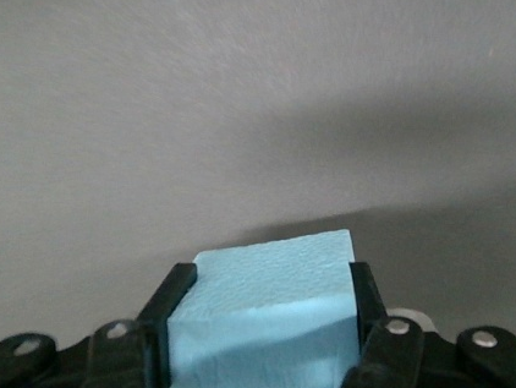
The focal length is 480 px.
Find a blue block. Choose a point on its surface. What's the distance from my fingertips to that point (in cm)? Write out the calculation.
Where the fingertips would meet: at (272, 307), depth: about 16.4 cm
Blue block: at (264, 331), depth: about 13.0 cm
Forward = object depth - fingertip depth = 13.0 - 16.4 = -3.4 cm
Right of the fingertips: about 0.0 cm
Down from the fingertips: about -0.6 cm
Straight-line distance = sqrt(forward^2 + right^2 + down^2) = sqrt((-3.4)^2 + 0.0^2 + (-0.6)^2) = 3.5 cm
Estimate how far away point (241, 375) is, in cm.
13.0
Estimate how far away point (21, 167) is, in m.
0.22
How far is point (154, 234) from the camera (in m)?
0.22
